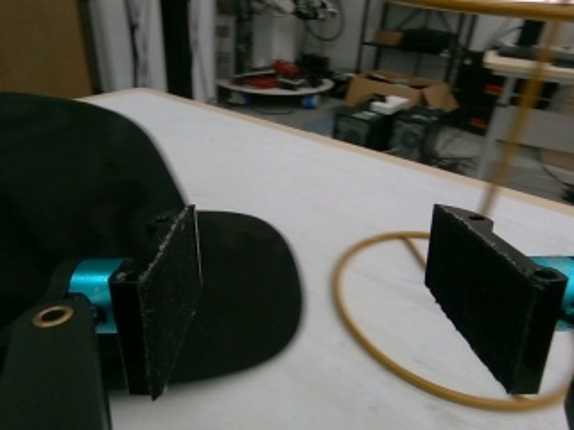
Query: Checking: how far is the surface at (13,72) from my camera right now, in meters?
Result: 1.572 meters from the camera.
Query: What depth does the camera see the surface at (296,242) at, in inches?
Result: That's 12.4 inches.
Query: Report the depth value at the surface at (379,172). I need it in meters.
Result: Estimated at 0.444 meters.
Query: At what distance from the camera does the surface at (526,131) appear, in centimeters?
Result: Its depth is about 164.3 centimeters.
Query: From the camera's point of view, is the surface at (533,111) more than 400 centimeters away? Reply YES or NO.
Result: NO
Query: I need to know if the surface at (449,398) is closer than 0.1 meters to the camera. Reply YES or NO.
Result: NO
